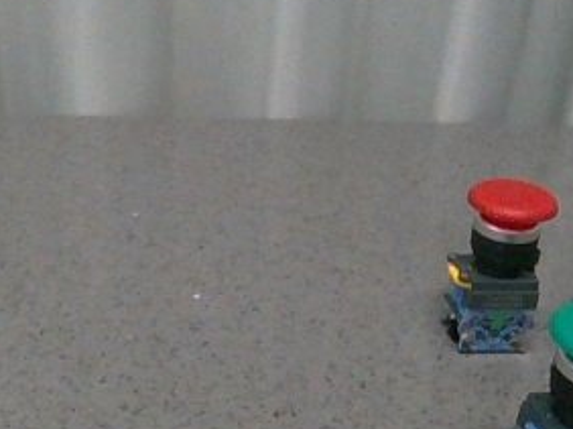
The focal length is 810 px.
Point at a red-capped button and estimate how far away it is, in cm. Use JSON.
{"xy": [511, 202], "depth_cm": 35.9}
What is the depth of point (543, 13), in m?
0.666
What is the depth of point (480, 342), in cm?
38.9
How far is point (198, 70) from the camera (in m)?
0.691
